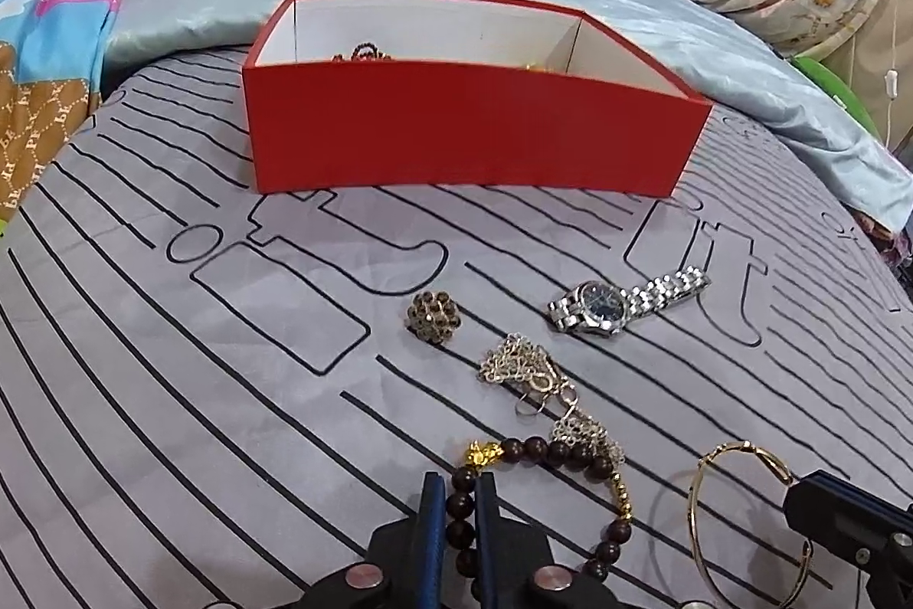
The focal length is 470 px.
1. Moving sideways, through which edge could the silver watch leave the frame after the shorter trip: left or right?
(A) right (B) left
A
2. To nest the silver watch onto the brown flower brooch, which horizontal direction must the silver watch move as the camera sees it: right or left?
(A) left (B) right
A
